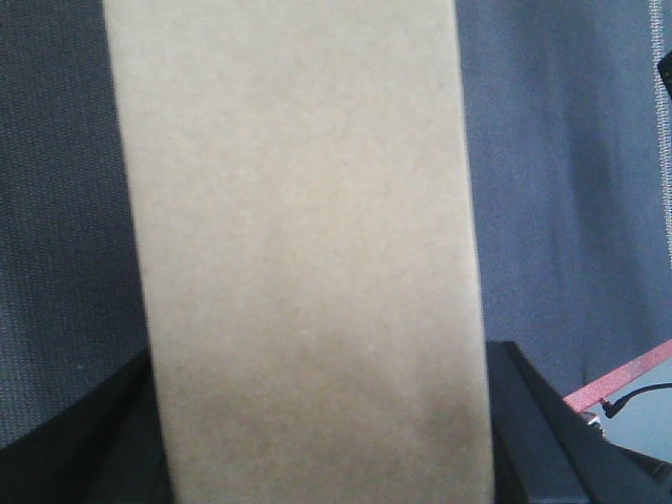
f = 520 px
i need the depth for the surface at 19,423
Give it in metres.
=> Approx. 0.236m
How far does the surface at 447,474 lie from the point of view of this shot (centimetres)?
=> Approx. 7.5cm
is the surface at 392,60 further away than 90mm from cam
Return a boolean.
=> False
